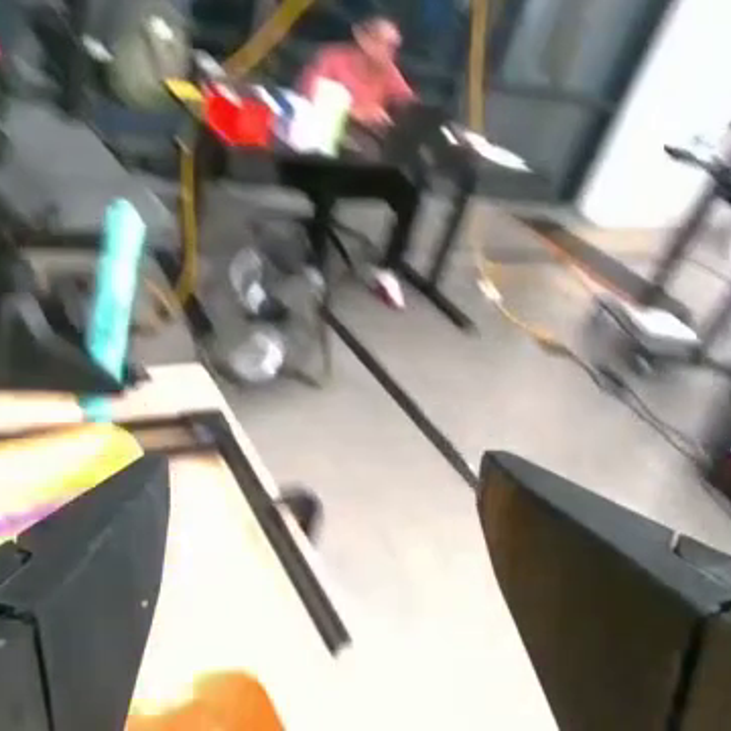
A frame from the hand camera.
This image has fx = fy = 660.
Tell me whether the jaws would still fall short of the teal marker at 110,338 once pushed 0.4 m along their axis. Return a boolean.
false
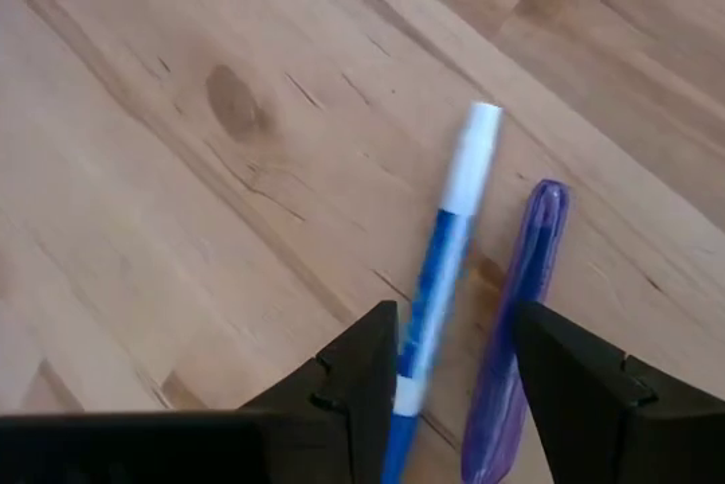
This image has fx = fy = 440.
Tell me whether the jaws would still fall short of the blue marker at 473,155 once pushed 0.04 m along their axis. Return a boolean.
false
